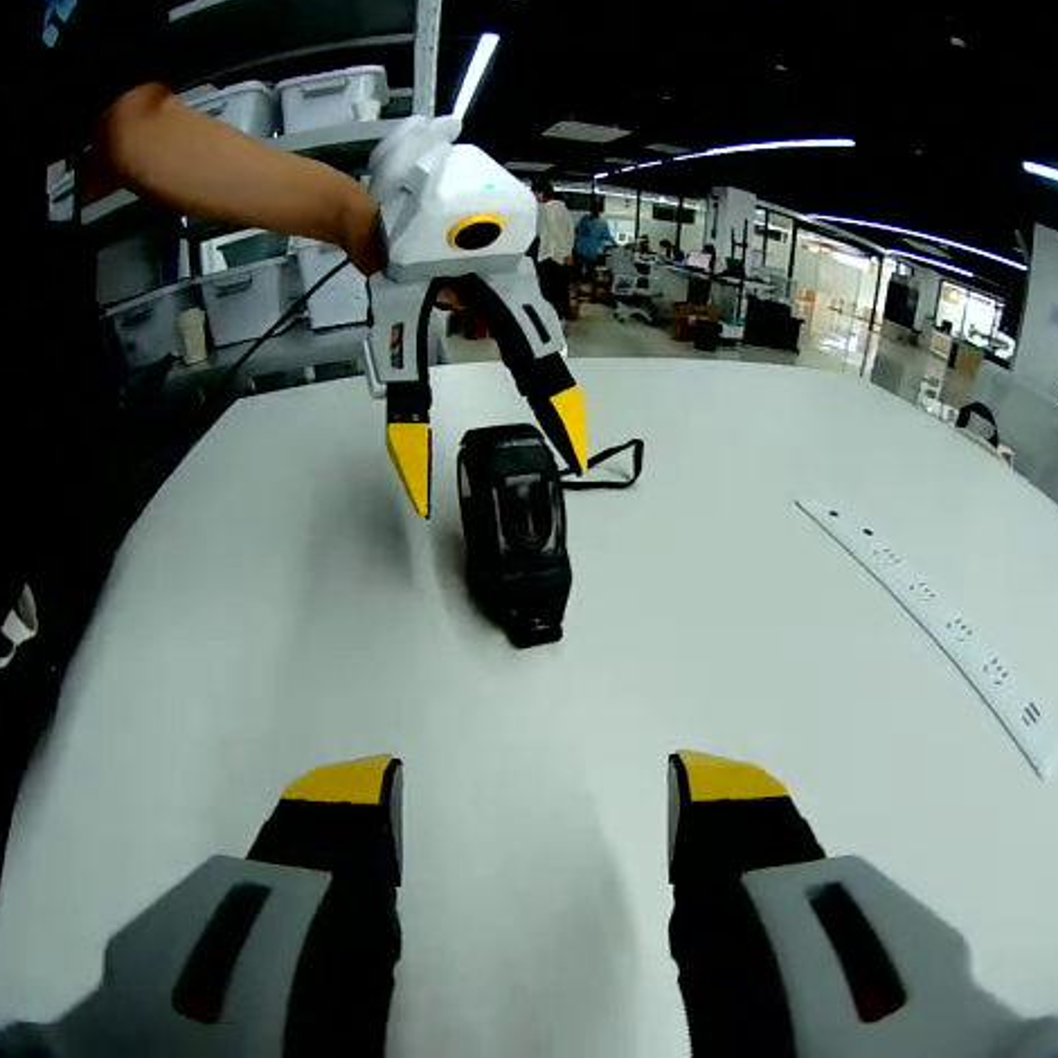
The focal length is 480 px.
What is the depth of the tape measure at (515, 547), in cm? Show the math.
Actual size ≈ 10.6 cm
Opposite edges: (505, 427), (524, 645)
Apparent size = √((524 − 505)² + (645 − 427)²) = 219 px
Distance = focal length × actual size ÷ apparent size = 480 × 10.6 ÷ 219 = 23.2 cm
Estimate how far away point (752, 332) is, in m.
4.056
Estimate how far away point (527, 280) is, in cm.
24.5
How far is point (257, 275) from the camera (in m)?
1.004
